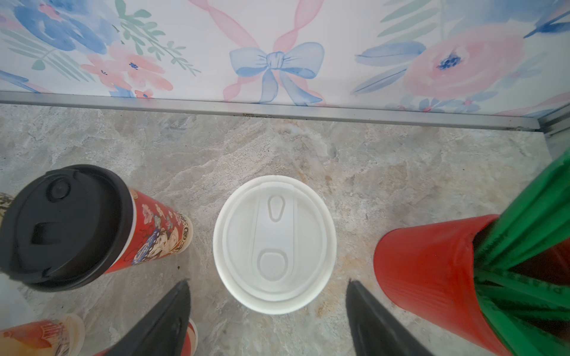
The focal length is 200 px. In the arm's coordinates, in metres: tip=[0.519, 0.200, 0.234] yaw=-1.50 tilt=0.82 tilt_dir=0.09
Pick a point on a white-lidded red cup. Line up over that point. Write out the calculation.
White-lidded red cup: at (274, 244)
Where the gripper would land: (274, 282)
Offset right in the picture ≈ 0.000 m
Offset up in the picture ≈ 0.022 m
Picture right, in the arm's axes = (cos(yaw), sin(yaw)) = (cos(-1.50), sin(-1.50)) = (0.071, -0.997)
Picture up, in the arm's axes = (-sin(yaw), cos(yaw)) = (0.997, 0.071)
Move = offset right * picture right + offset up * picture up = 0.000 * (0.071, -0.997) + 0.022 * (0.997, 0.071) = (0.022, 0.002) m
New position = tip + move = (0.519, 0.200) + (0.022, 0.002) = (0.541, 0.202) m
Distance to move = sqrt(0.022^2 + 0.002^2) = 0.022 m
Lined up to begin with (within 0.02 m)? 0.022 >= 0.02, so no
